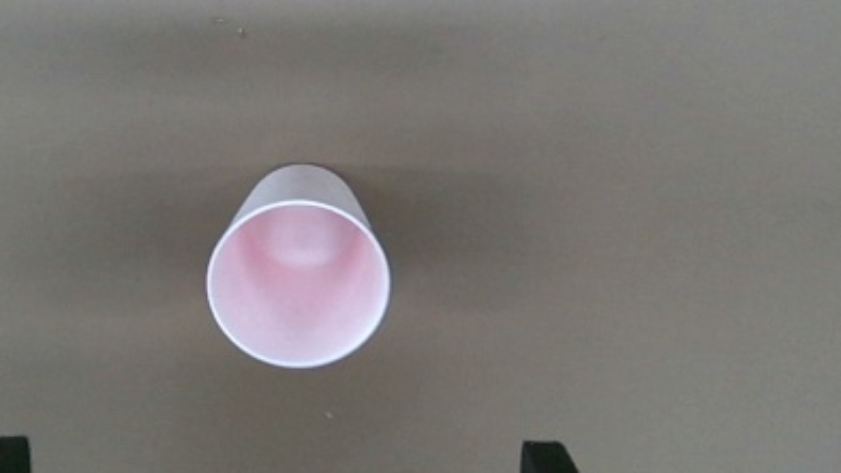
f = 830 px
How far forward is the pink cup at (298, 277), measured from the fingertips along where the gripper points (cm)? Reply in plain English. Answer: Only counting the approach direction, the pink cup at (298, 277) is forward of the fingertip plane by 24.9 cm.
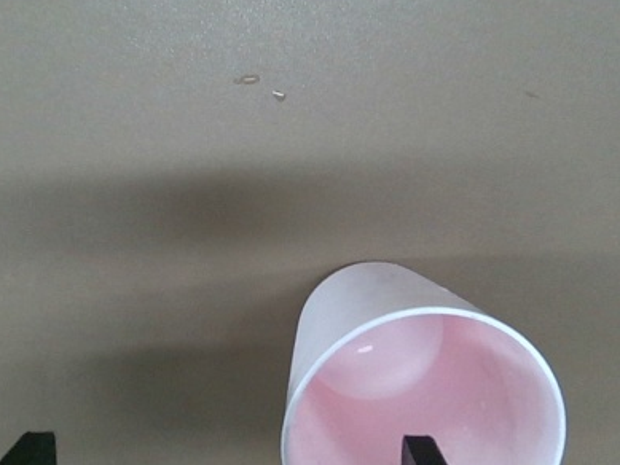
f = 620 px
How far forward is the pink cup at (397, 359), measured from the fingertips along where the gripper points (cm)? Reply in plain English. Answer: Only counting the approach direction, the pink cup at (397, 359) is forward of the fingertip plane by 7.5 cm.
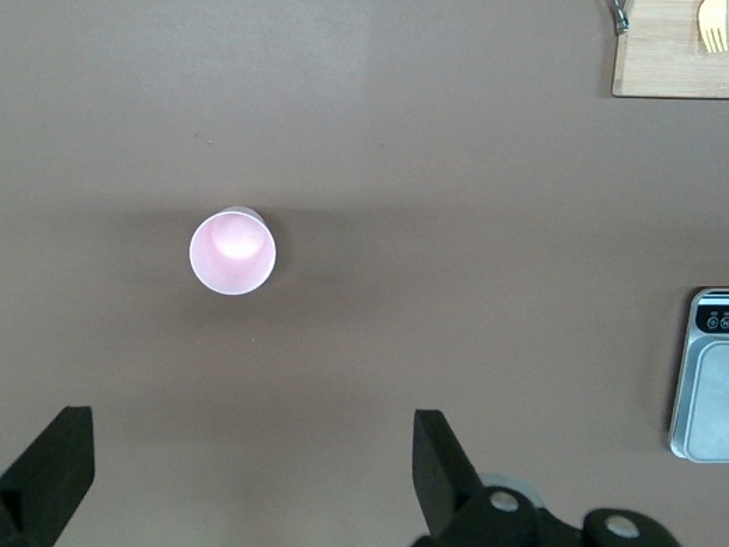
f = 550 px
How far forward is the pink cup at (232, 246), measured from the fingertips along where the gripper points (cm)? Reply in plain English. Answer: Only counting the approach direction, the pink cup at (232, 246) is forward of the fingertip plane by 39.9 cm.
